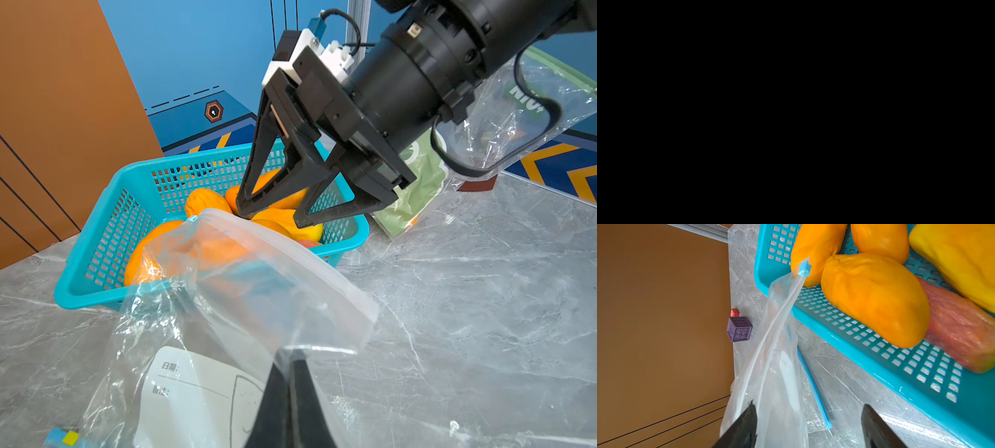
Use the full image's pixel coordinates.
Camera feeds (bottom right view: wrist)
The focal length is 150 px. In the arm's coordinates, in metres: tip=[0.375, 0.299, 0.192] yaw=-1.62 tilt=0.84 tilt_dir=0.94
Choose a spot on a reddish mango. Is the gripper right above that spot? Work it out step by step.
Reddish mango: pixel (963, 329)
Going straight down, the gripper lands at: (893, 359)
Gap right in the picture ≈ 0.069 m
Gap up in the picture ≈ 0.046 m
Picture right, in the arm's axes = (cos(yaw), sin(yaw)) = (cos(-1.62), sin(-1.62)) = (-0.049, -0.999)
Picture up, in the arm's axes = (-sin(yaw), cos(yaw)) = (0.999, -0.049)
Move = gap right · picture right + gap up · picture up = 0.069 · (-0.049, -0.999) + 0.046 · (0.999, -0.049) = (0.043, -0.071) m
Target = tip + move = (0.375, 0.299) + (0.043, -0.071) = (0.418, 0.228) m
Length of the move = √(0.043² + (-0.071)²) = 0.083 m
Lined up (within 0.02 m)? 0.083 ≥ 0.02, so no
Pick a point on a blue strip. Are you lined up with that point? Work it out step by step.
Blue strip: pixel (811, 381)
Going straight down, the gripper lands at: (893, 359)
Gap right in the picture ≈ -0.152 m
Gap up in the picture ≈ -0.069 m
Picture right, in the arm's axes = (cos(yaw), sin(yaw)) = (cos(-1.62), sin(-1.62)) = (-0.049, -0.999)
Picture up, in the arm's axes = (-sin(yaw), cos(yaw)) = (0.999, -0.049)
Move = gap right · picture right + gap up · picture up = -0.152 · (-0.049, -0.999) + (-0.069) · (0.999, -0.049) = (-0.061, 0.155) m
Target = tip + move = (0.375, 0.299) + (-0.061, 0.155) = (0.314, 0.454) m
Length of the move = √((-0.061)² + 0.155²) = 0.167 m
Lined up (within 0.02 m)? 0.167 ≥ 0.02, so no
